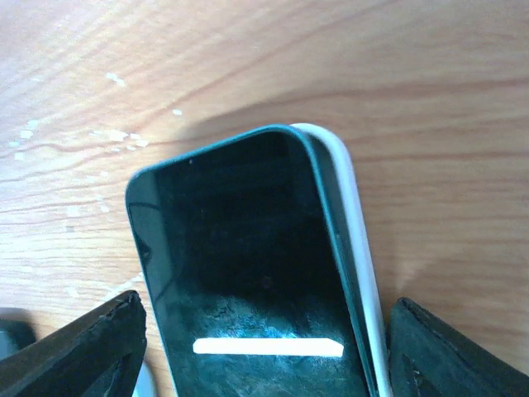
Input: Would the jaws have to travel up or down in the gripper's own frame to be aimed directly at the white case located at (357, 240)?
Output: Up.
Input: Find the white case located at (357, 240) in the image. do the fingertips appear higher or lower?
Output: Lower.
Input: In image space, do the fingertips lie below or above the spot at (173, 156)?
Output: Below.
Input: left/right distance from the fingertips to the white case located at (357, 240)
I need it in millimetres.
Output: 25 mm right.
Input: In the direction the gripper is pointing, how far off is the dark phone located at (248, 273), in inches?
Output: 0.2 in.
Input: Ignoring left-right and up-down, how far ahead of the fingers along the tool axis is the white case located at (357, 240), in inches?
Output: 0.2 in.
